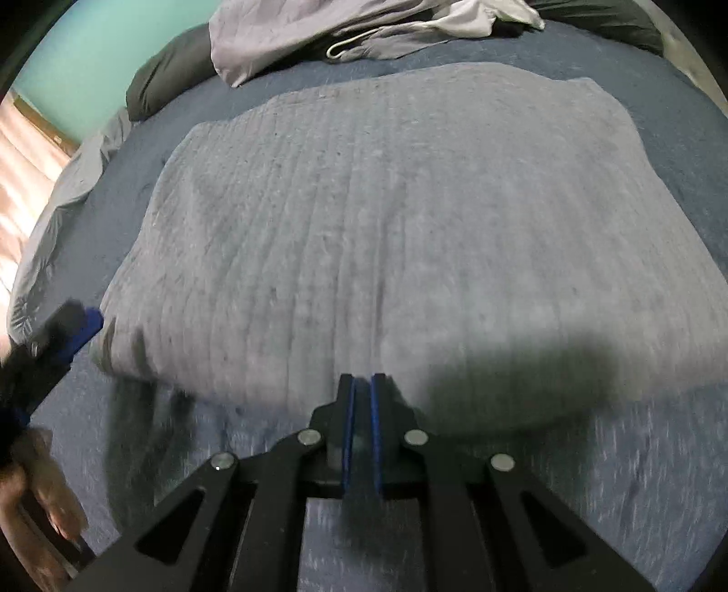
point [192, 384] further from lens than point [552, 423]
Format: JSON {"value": true}
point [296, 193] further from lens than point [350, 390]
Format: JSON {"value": true}
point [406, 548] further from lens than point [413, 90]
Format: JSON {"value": false}
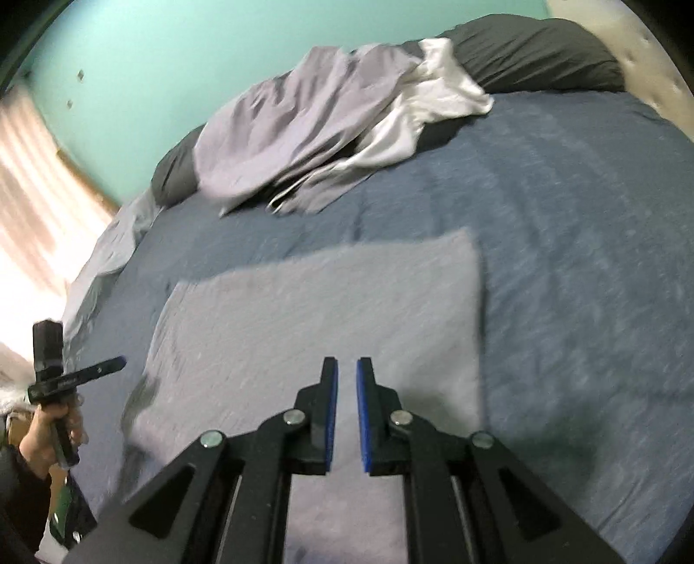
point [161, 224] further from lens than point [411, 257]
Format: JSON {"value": true}
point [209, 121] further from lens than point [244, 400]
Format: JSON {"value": true}
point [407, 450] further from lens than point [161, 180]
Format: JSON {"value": false}
